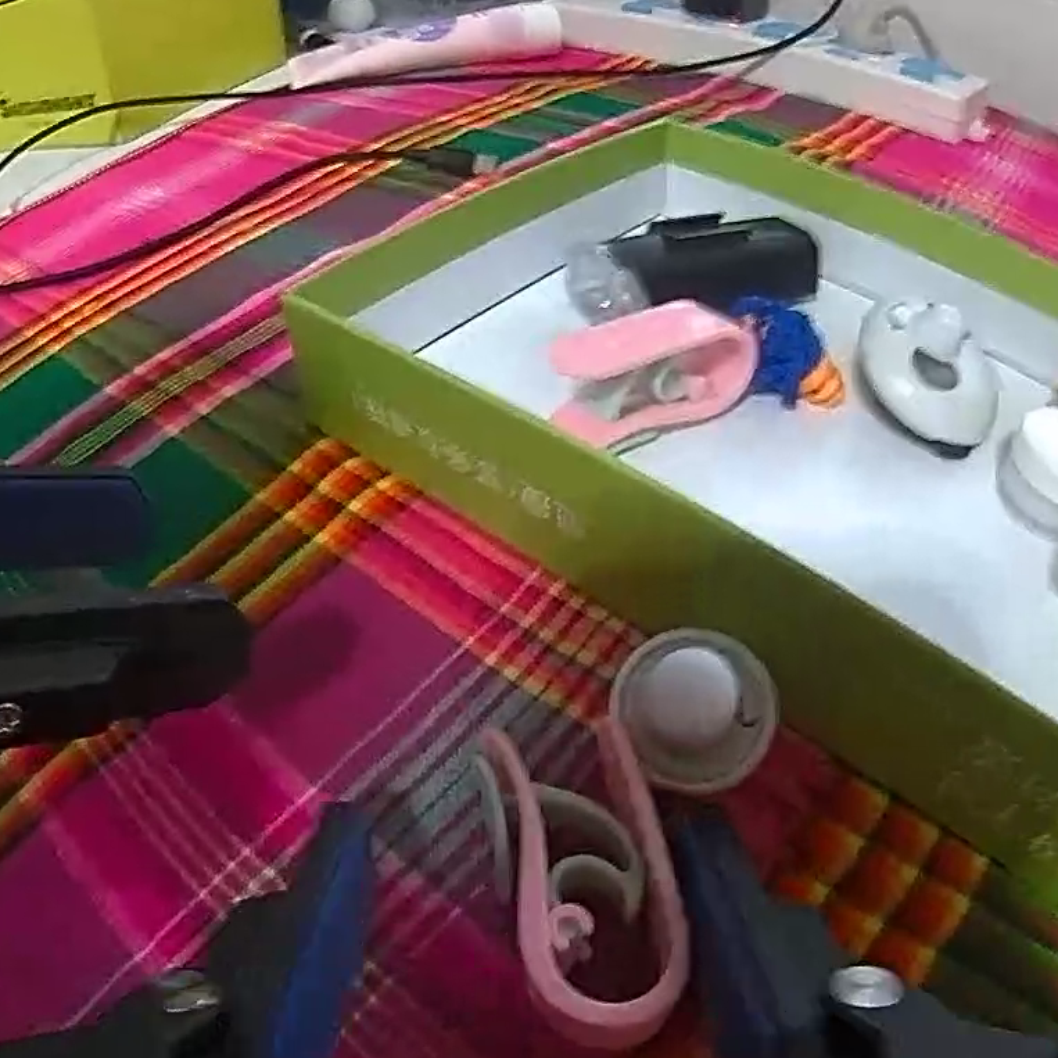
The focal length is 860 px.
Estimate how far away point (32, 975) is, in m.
0.113
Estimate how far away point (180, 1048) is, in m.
0.068
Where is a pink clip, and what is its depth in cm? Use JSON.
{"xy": [669, 366], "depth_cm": 16.8}
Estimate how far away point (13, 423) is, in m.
0.205
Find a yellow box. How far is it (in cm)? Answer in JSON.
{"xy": [75, 15], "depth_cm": 29.8}
